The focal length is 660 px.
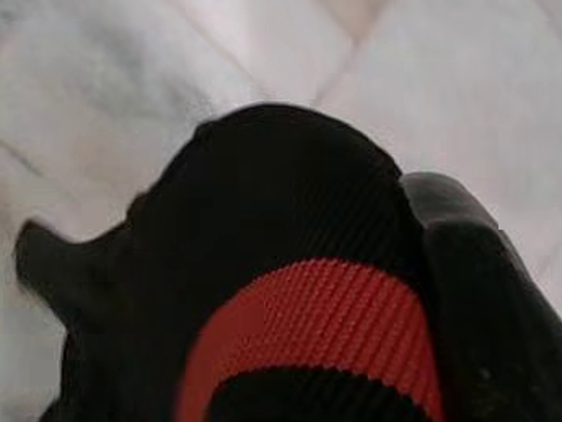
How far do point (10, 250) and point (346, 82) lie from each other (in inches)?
15.16

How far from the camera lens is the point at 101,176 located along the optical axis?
2.134 ft

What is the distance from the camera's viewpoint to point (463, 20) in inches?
30.39

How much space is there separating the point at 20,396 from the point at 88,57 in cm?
33.3

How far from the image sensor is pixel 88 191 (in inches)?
25.45

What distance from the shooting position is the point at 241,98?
27.12 inches

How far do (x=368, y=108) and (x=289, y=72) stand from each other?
97 millimetres

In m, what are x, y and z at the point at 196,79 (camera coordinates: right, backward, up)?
(-0.088, -0.680, 0.137)

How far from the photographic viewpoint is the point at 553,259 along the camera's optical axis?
78.3 cm

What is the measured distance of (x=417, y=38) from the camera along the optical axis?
75.2 centimetres

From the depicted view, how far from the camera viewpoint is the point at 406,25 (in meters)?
0.749

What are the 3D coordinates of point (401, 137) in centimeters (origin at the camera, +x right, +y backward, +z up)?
(13.5, -73.3, 8.3)

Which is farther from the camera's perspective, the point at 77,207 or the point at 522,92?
the point at 522,92

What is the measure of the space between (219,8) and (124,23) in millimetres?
100

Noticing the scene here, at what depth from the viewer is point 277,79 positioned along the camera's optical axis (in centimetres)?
70.0

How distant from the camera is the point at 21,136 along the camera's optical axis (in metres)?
0.638

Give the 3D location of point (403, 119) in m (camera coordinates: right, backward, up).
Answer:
(0.138, -0.736, 0.103)

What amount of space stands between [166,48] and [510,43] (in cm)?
41.3

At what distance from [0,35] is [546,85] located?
61.9cm
